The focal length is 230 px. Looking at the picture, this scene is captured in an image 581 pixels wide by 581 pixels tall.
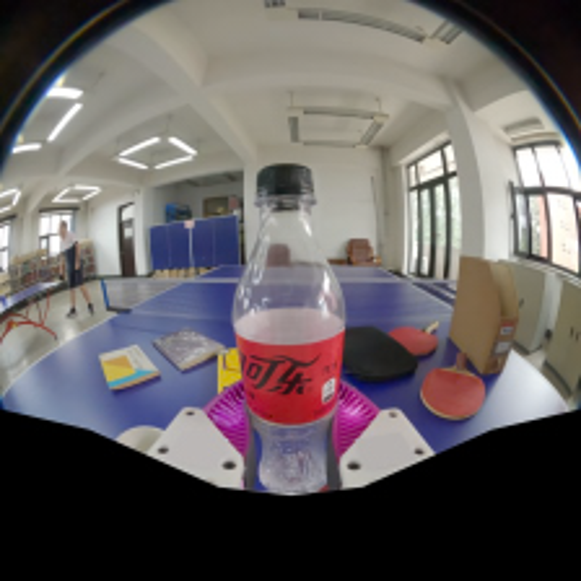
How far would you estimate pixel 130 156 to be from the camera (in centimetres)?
415.7

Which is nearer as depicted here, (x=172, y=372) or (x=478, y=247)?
(x=172, y=372)

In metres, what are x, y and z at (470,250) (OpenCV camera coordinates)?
(2.369, -0.520, 2.237)

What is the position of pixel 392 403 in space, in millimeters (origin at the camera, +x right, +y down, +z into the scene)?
(186, 207, 346)

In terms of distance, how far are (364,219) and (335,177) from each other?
4.613 ft

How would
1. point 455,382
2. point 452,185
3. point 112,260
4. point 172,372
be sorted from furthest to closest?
point 112,260 > point 452,185 > point 172,372 > point 455,382

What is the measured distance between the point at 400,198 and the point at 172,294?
5930 millimetres

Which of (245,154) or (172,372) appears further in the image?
(245,154)

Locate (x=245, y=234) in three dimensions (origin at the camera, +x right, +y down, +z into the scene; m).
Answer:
(-1.240, -1.493, 5.953)

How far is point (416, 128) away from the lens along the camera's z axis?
3309 millimetres

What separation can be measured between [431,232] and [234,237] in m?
4.955

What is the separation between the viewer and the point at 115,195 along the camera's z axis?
6.107 m

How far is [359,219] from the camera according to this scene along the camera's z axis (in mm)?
5895

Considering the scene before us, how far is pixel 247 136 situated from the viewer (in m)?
4.194

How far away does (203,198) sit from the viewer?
7.648 metres

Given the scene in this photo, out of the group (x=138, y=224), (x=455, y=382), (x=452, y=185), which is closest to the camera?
(x=455, y=382)

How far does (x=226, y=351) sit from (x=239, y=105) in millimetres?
4326

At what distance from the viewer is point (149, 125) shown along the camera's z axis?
2.987 metres

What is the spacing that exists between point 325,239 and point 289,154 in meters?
2.656

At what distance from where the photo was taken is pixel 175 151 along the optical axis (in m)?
4.873

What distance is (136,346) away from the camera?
1.747 ft

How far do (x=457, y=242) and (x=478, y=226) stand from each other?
1.397m

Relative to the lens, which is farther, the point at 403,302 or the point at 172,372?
the point at 403,302
